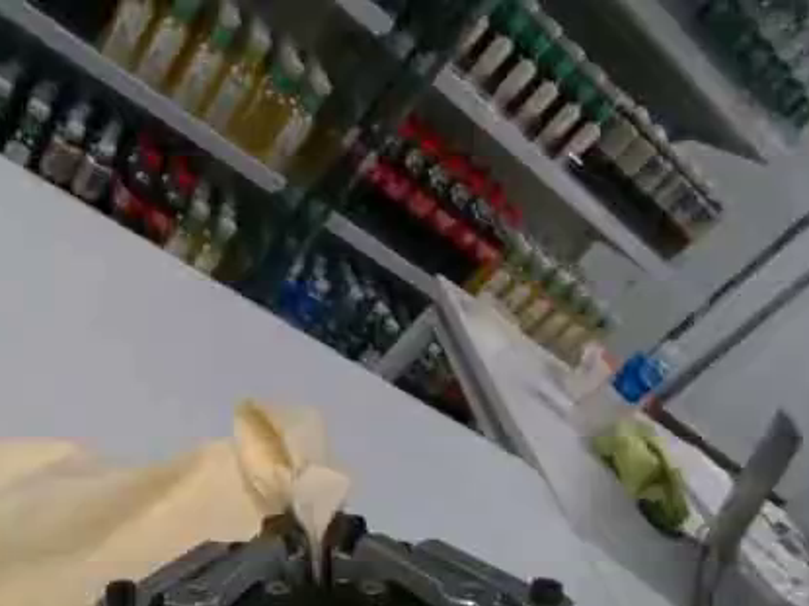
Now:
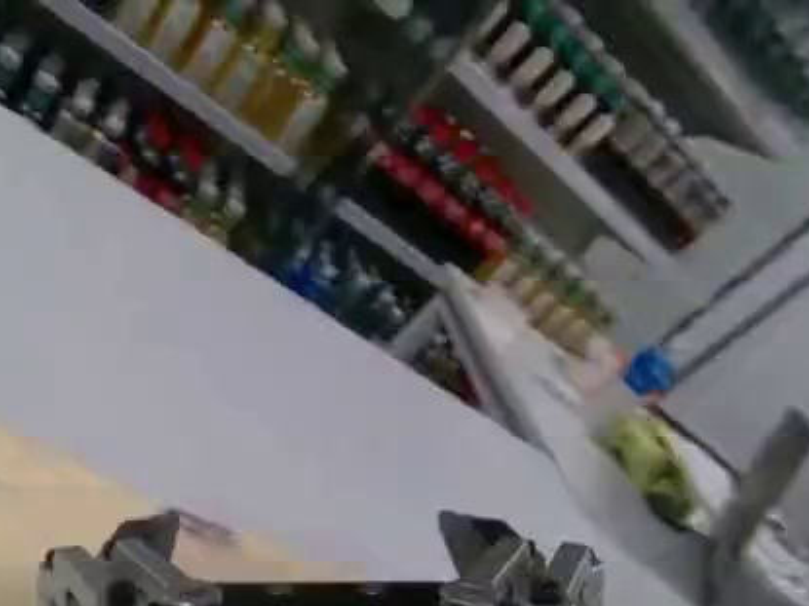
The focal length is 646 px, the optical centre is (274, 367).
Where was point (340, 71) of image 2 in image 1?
[325, 88]
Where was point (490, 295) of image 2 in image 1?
[481, 306]
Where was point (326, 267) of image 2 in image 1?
[320, 282]
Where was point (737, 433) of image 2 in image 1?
[739, 433]
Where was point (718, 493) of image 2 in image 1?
[718, 497]
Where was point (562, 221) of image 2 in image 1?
[554, 228]
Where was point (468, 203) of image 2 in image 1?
[459, 214]
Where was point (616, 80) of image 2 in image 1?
[601, 90]
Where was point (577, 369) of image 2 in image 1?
[572, 376]
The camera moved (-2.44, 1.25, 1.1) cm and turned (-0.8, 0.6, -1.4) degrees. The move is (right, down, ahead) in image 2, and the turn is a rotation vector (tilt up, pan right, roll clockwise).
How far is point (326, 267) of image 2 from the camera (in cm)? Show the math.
In image 1: (320, 282)
Lens distortion: small
With the camera's turn undone = (320, 282) rotated by (0.8, -0.6, 1.4) degrees = (315, 274)
Disparity in x = 315 - 326 = -11 px
Pixels from centre = 315 - 274 = 41 px
Depth = (focal length * move right - pixels from centre * move ahead) / disparity = (646 * (-2.44) - 41 * 1.1) / (-11) = (-1576.24 - 45.1) / (-11) = -1621.34 / (-11) = 147.4 cm
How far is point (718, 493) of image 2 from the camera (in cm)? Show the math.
In image 1: (718, 497)
Lens distortion: small
With the camera's turn undone = (718, 497) rotated by (0.8, -0.6, 1.4) degrees = (704, 497)
Disparity in x = 704 - 718 = -14 px
Pixels from centre = 704 - 274 = 430 px
Depth = (focal length * move right - pixels from centre * move ahead) / disparity = (646 * (-2.44) - 430 * 1.1) / (-14) = (-1576.24 - 473) / (-14) = -2049.24 / (-14) = 146.4 cm
